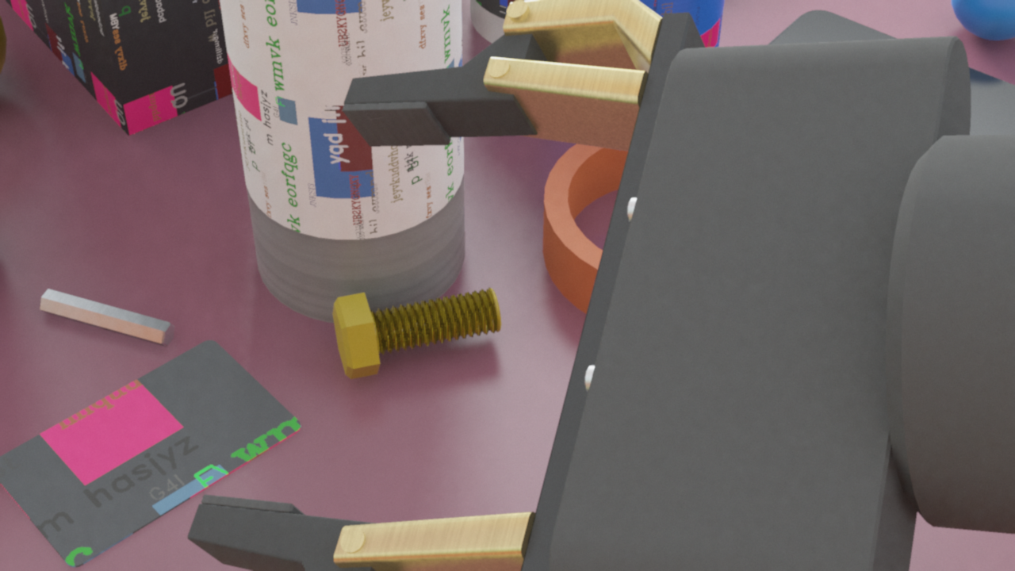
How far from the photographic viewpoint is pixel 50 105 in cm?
63.5

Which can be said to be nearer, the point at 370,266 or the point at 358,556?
the point at 358,556

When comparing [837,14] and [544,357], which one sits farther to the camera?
[837,14]

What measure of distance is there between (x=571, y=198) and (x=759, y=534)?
345mm

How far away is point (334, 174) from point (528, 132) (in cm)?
18.9

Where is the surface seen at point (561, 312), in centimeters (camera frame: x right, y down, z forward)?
(1.9, 0.9, 55.1)

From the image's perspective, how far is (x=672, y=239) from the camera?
27.0 cm

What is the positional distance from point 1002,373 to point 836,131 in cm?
6.3

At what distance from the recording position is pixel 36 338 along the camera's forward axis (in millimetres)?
540

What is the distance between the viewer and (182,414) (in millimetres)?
514

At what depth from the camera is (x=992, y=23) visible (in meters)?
0.652

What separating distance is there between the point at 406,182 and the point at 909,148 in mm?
267

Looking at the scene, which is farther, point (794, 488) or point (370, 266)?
point (370, 266)

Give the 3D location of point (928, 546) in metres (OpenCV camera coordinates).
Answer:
(0.129, 0.080, 0.479)

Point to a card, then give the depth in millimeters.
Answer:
(143, 451), 502 millimeters

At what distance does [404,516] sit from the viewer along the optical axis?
19.11 inches

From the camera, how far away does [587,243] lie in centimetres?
54.1

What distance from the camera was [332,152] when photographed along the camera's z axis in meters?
0.492
